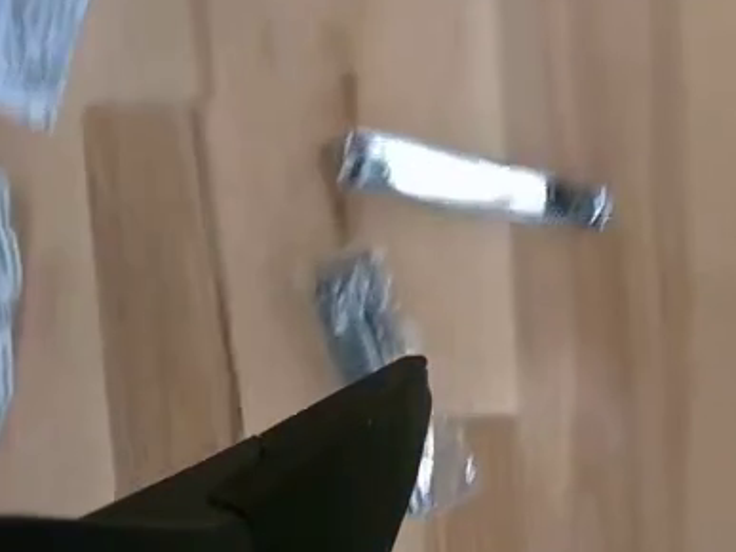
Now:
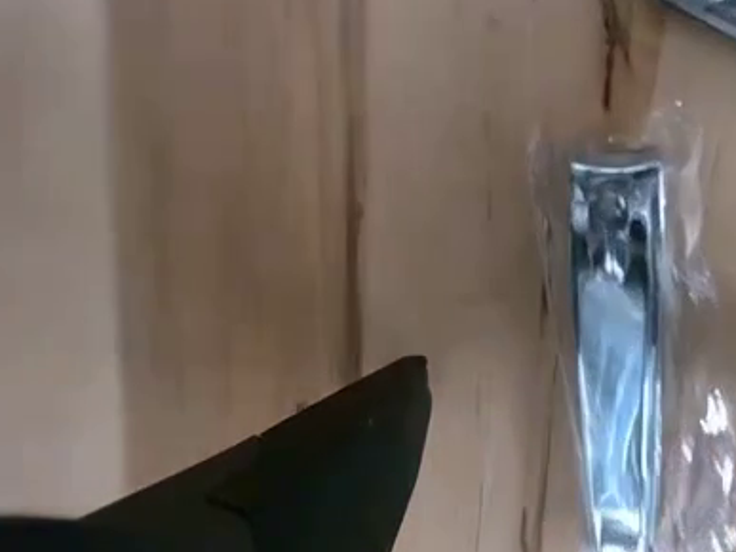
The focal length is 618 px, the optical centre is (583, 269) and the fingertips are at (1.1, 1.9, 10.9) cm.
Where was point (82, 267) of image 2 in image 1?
[88, 379]
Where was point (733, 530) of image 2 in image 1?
[473, 476]
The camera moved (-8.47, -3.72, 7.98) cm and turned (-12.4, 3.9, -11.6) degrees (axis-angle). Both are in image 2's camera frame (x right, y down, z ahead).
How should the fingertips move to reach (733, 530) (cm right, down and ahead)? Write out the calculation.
Match in image 1: (473, 476)
Lens distortion: small
With the camera's turn undone = (473, 476) rotated by (12.4, -3.9, 11.6) degrees = (410, 309)
Disparity in x = 410 - 733 = -323 px
Pixels from centre = 410 - 583 = -173 px
Depth = (focal length · move right - pixels from centre · move ahead) / disparity = (618 · (-8.47) - (-173) · 7.98) / (-323) = (-5234.46 - (-1380.54)) / (-323) = -3853.92 / (-323) = 11.9 cm
Right of the camera = (x - centre x) · depth / focal length = (733 - 583) · 11.9 / 618 = 2.9 cm
Down from the camera = (y - centre y) · depth / focal length = (530 - 269) · 11.9 / 618 = 5.0 cm
From the fingertips = (right, down, depth) - fingertips = (2.9, 5.0, 11.9) - (1.1, 1.9, 10.9) = (1.8, 3.1, 1.0) cm
Would the fingertips close on that exact spot? no
